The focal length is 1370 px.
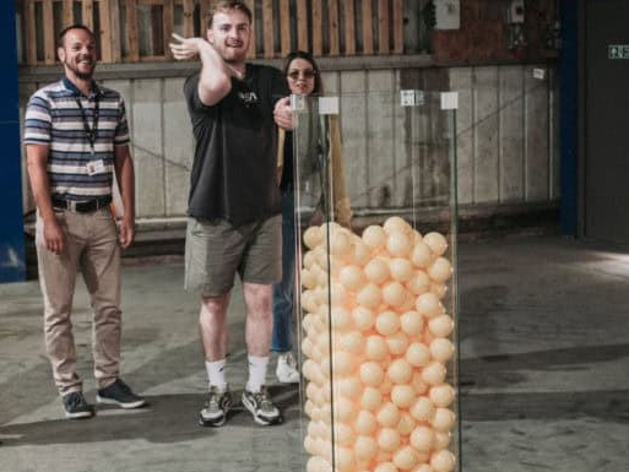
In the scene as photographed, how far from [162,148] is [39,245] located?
17.6 ft

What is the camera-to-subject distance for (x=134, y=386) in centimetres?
734

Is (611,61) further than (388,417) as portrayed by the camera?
Yes

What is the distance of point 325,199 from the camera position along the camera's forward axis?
4.05 m

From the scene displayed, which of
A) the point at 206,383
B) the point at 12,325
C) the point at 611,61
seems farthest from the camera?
the point at 611,61

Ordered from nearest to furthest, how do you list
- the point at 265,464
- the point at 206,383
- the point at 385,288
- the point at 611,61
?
the point at 385,288, the point at 265,464, the point at 206,383, the point at 611,61

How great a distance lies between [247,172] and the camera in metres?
6.28

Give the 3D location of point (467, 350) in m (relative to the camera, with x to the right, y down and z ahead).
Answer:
(0.88, 0.66, 8.04)

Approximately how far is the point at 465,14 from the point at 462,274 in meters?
3.05

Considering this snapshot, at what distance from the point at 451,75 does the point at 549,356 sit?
17.3ft

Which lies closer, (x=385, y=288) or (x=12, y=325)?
(x=385, y=288)

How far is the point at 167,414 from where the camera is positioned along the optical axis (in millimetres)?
6722

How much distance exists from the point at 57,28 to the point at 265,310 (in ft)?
18.7

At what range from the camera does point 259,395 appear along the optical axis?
257 inches

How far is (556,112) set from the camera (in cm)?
1316

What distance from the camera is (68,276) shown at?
6600mm

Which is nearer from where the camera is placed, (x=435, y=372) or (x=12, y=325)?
(x=435, y=372)

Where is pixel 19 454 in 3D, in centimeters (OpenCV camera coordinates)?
(-133, 99, 609)

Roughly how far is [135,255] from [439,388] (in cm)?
801

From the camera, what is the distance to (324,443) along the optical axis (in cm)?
413

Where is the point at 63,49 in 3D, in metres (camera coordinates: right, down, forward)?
(-1.21, -0.90, 6.55)

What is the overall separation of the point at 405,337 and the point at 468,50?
900 centimetres

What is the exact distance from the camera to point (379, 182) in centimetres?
401
